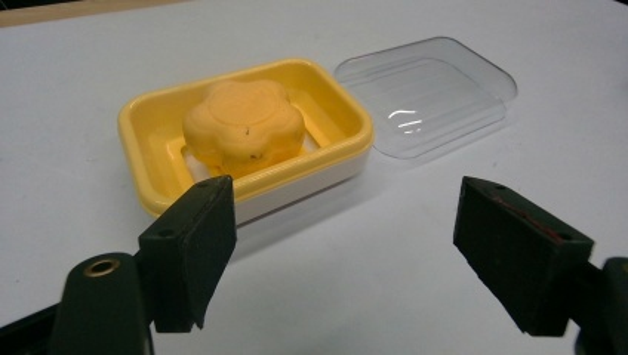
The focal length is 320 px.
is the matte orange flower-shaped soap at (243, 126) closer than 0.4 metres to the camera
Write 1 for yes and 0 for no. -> 1
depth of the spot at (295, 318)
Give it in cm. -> 15.0 centimetres
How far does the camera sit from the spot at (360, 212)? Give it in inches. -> 7.5 inches
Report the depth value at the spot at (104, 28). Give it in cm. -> 30.0 centimetres
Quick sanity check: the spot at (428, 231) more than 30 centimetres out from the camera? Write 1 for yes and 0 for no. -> 0
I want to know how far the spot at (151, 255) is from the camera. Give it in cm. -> 6.5 centimetres
